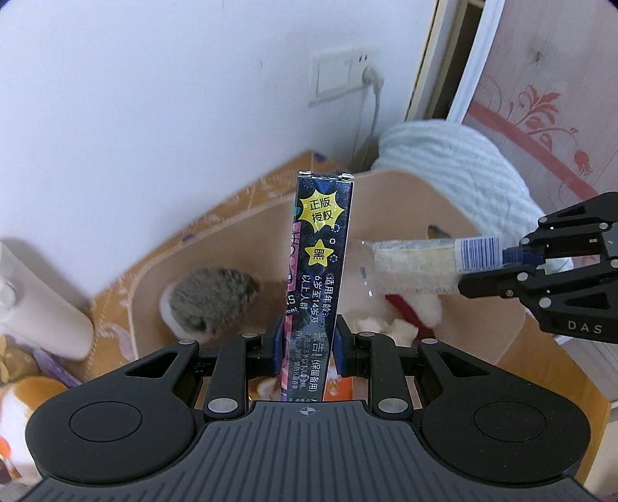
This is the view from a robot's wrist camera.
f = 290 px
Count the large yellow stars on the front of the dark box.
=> There are two large yellow stars on the box.
Which is closer: the white plush near (420, 312), the dark box near (321, 267)?
=> dark box
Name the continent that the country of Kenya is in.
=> Kenya is in Africa.
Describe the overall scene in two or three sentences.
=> A black gripper holds a tall, dark, printed box over a beige bin with a grey fuzzy item and other things in it. Another black gripper on the right holds a clear package with a barcode label. The bin is on a wooden surface beside a pale wall with a socket.
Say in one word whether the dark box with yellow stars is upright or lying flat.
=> Upright
